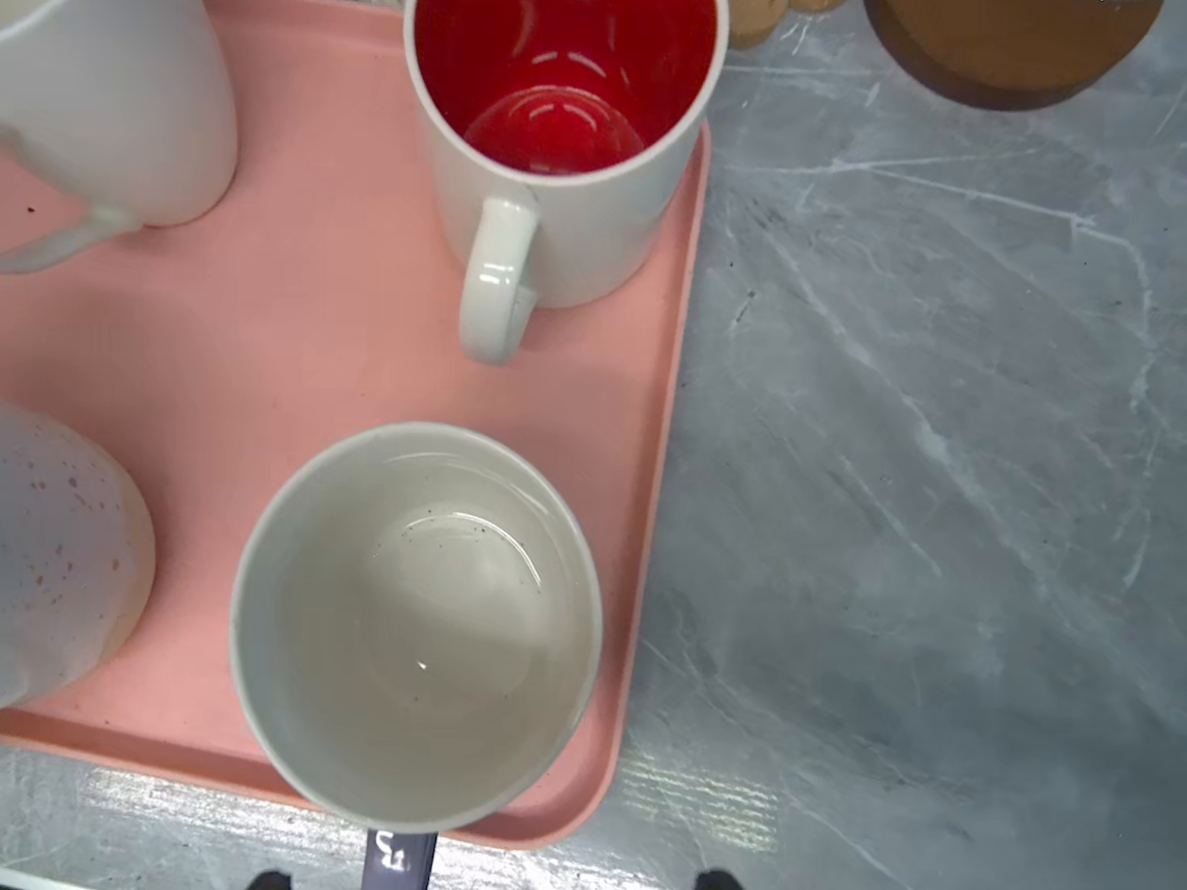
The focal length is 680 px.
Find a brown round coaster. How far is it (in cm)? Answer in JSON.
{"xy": [1005, 20], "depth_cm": 25.1}
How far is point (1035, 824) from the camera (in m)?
0.233
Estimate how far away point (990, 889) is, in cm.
23.1
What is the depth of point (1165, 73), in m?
0.259
